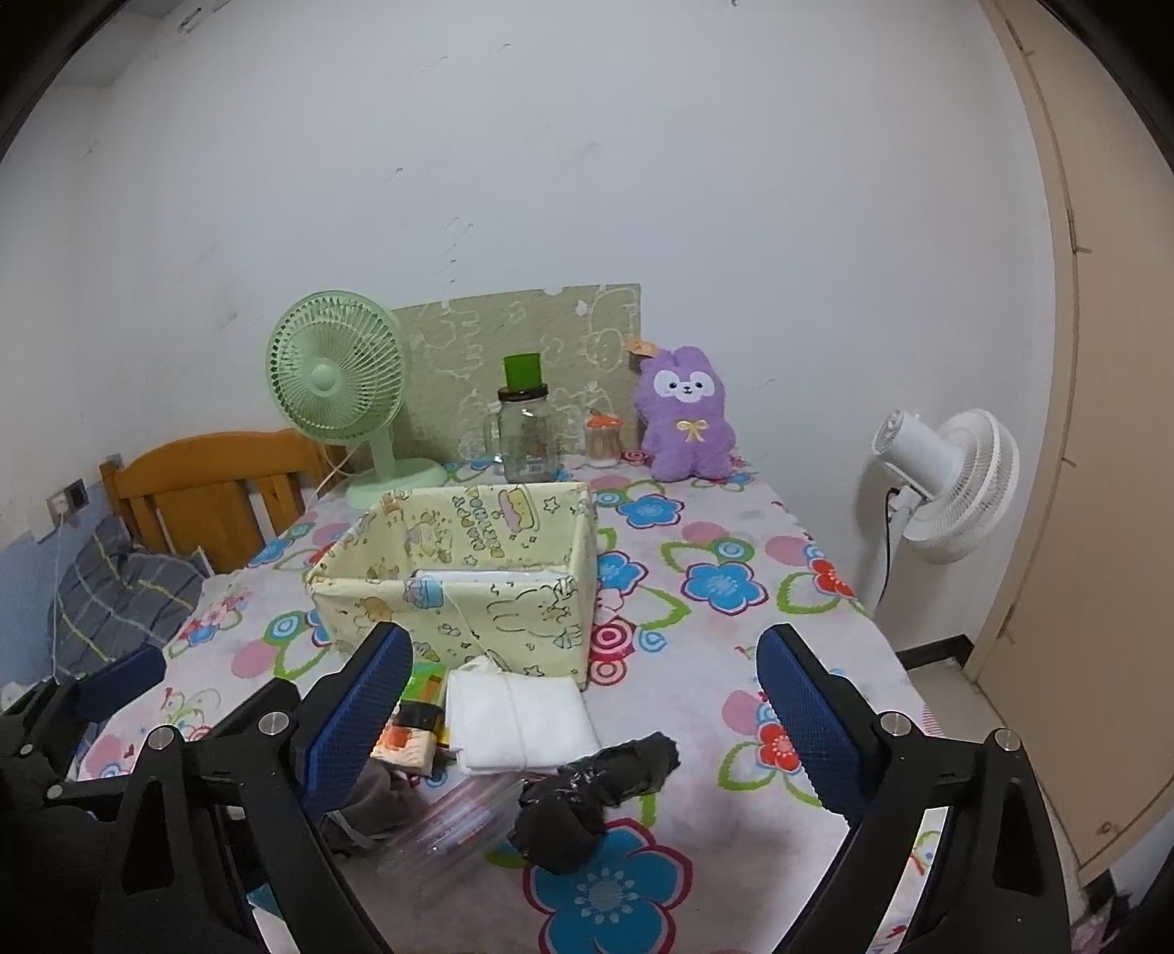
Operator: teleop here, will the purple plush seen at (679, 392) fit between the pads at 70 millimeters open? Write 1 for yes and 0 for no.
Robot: 0
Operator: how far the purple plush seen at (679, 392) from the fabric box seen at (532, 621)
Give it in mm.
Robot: 454 millimeters
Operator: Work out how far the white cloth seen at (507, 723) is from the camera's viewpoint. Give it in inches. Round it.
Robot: 9 inches
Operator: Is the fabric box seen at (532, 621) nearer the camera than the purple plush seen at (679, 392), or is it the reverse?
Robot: The fabric box
